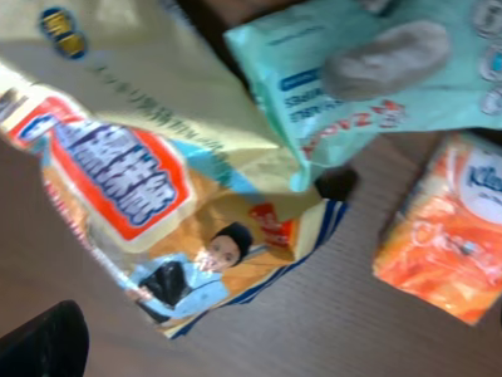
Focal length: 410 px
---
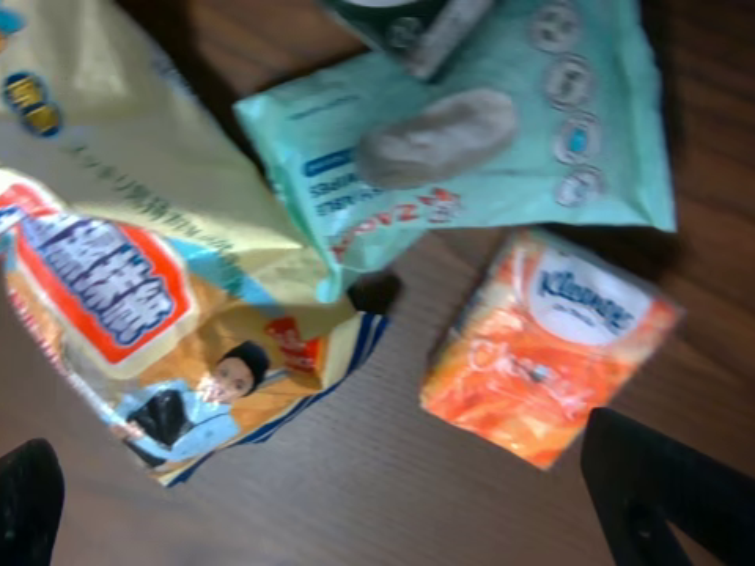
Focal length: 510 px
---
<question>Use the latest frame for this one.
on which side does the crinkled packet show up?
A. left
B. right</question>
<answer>A</answer>
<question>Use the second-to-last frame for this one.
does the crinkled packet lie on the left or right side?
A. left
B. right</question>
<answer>A</answer>
